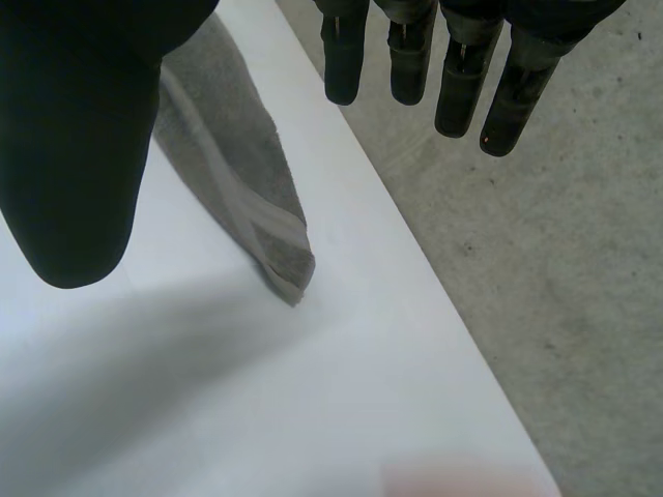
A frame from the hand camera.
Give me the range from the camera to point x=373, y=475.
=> approx. 39.5cm
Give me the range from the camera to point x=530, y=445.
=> approx. 67.6cm
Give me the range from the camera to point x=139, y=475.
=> approx. 25.8cm
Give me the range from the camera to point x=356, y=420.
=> approx. 41.5cm
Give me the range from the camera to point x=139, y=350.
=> approx. 29.7cm
